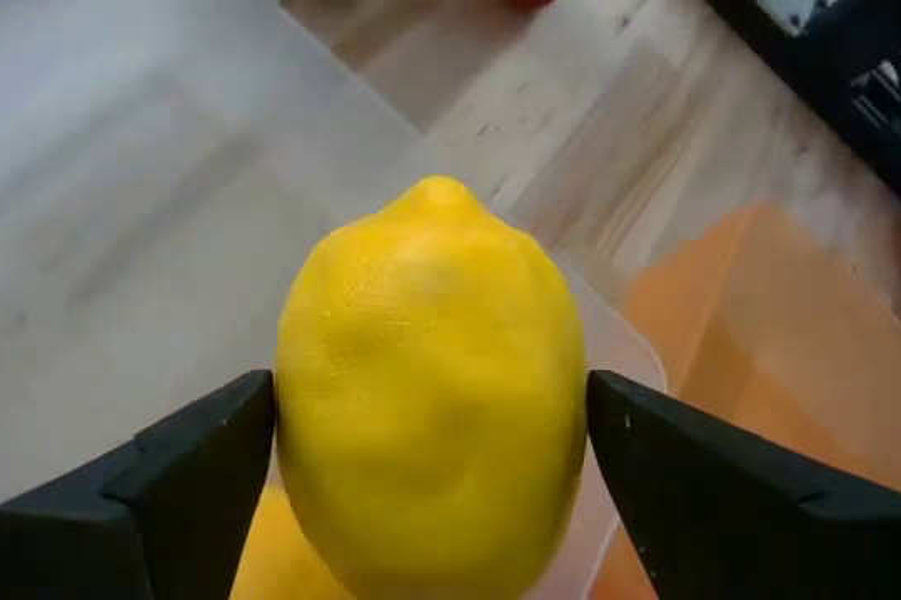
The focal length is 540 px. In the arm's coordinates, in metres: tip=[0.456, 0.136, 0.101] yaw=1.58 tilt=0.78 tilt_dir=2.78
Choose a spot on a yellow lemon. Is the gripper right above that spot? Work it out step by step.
Yellow lemon: at (431, 384)
Where the gripper would land: (437, 398)
Error right in the image ≈ -0.010 m
Error up in the image ≈ -0.002 m
Image right, in the arm's axes = (cos(yaw), sin(yaw)) = (cos(1.58), sin(1.58)) = (-0.009, 1.000)
Image up, in the arm's axes = (-sin(yaw), cos(yaw)) = (-1.000, -0.009)
Move = error right * image right + error up * image up = -0.010 * (-0.009, 1.000) + (-0.002) * (-1.000, -0.009) = (0.002, -0.010) m
Target = tip + move = (0.456, 0.136) + (0.002, -0.010) = (0.458, 0.126) m
Length of the move = sqrt(0.002^2 + (-0.010)^2) = 0.010 m
Lined up (within 0.02 m)? 0.010 < 0.02, so yes
